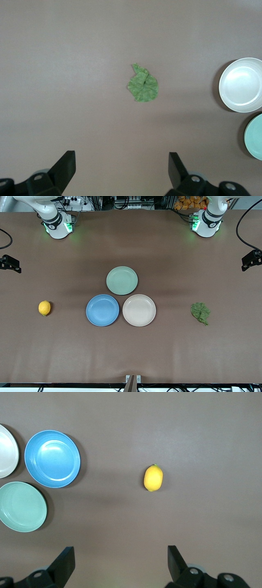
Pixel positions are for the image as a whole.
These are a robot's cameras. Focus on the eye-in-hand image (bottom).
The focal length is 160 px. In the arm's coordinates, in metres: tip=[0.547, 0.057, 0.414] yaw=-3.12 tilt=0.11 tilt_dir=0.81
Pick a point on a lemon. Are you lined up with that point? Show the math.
Lemon: pixel (153, 478)
Spot straight below the gripper: (136, 484)
Error right in the picture ≈ 0.056 m
Error up in the picture ≈ 0.029 m
Picture right, in the arm's axes = (cos(yaw), sin(yaw)) = (cos(-3.12), sin(-3.12)) = (-1.000, -0.022)
Picture up, in the arm's axes = (-sin(yaw), cos(yaw)) = (0.022, -1.000)
Move = error right × picture right + error up × picture up = 0.056 × (-1.000, -0.022) + 0.029 × (0.022, -1.000) = (-0.055, -0.030) m
Goal = tip + move = (0.547, 0.057) + (-0.055, -0.030) = (0.492, 0.027) m
Distance to move = √((-0.055)² + (-0.030)²) = 0.063 m
Lined up (within 0.02 m)? 0.063 ≥ 0.02, so no
